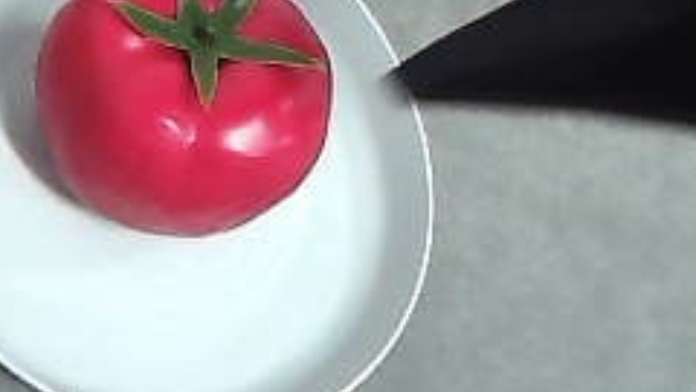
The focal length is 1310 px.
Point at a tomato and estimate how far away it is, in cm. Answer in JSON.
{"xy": [181, 74], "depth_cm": 34.7}
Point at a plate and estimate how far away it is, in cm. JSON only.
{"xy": [224, 335], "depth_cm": 39.7}
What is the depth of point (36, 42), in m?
0.397
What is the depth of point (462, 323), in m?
0.444
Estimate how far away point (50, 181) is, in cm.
38.5
